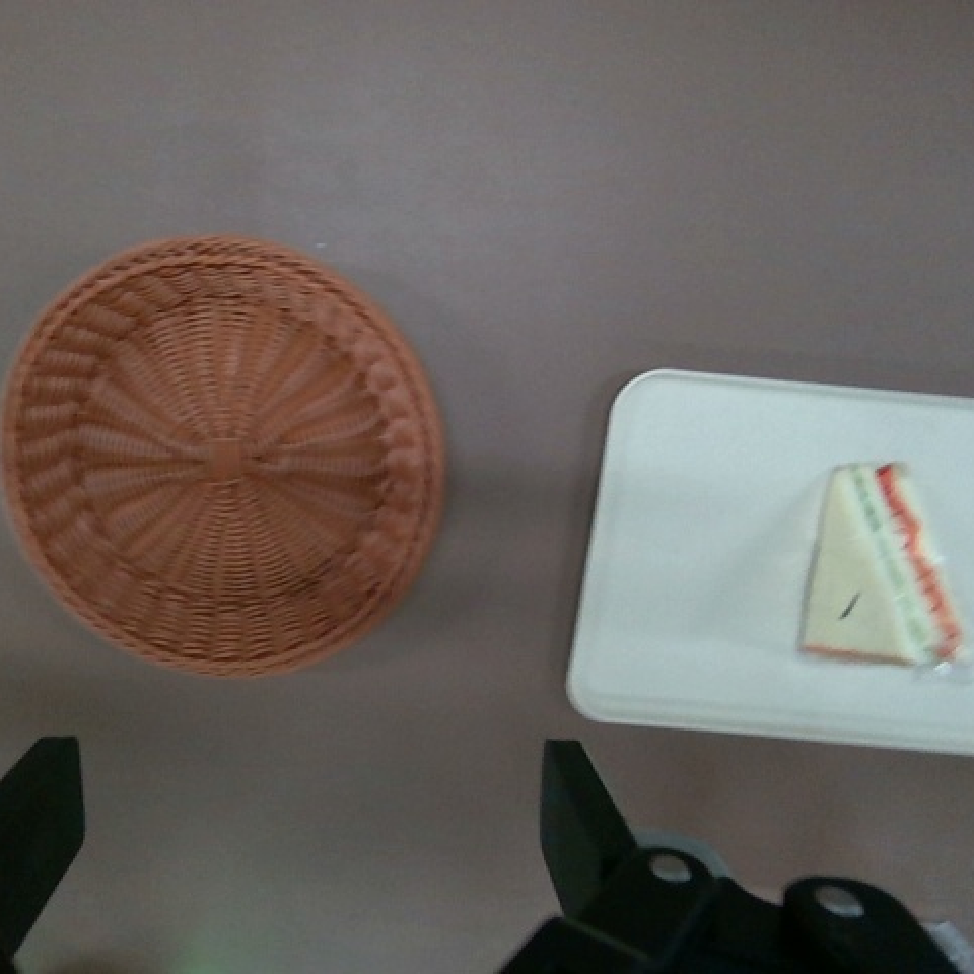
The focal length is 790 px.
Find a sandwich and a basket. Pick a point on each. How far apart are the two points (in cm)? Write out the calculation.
Sandwich: at (883, 567), depth ≈ 56.0 cm
Basket: at (224, 453), depth ≈ 55.1 cm
Gap in the image plane ≈ 47.7 cm
Depth gap = 56.0 - 55.1 = 0.9 cm
Total distance = √(gap in the image plane² + depth gap²) = √(47.7² + 0.9²) = 47.7 cm
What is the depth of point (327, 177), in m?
0.521
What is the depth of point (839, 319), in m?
0.532
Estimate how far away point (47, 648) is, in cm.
60.4
